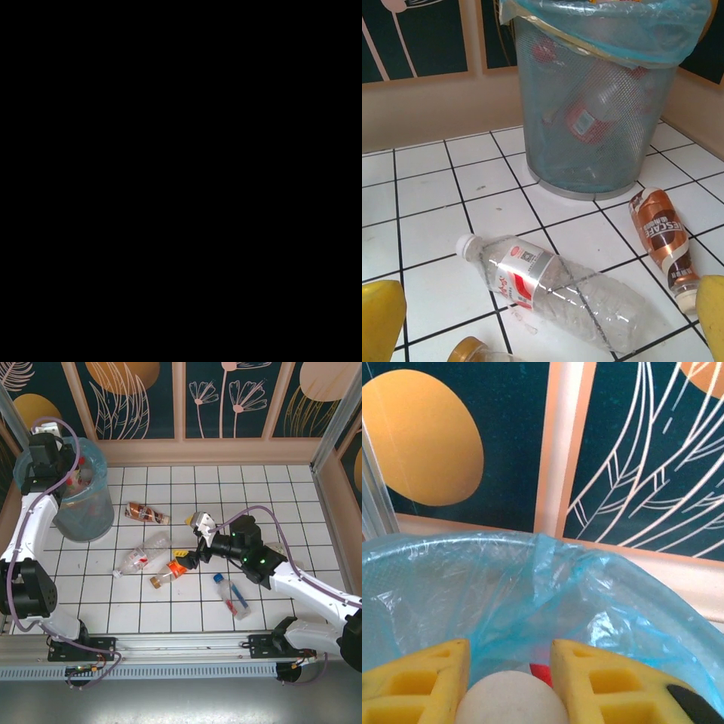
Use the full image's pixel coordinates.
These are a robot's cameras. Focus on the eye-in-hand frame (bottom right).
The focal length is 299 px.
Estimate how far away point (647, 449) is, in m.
0.309
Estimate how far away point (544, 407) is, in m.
0.302
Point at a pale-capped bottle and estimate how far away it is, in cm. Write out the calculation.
Position in the image: (511, 701)
Edge pixels: (464, 697), (559, 697)
Size in pixels = 559 - 464 = 95 px
Physical size ≈ 2.3 cm
Distance = focal length × physical size / size in pixels = 299 × 2.3 / 95 = 7.2 cm
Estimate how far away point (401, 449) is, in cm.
37.6
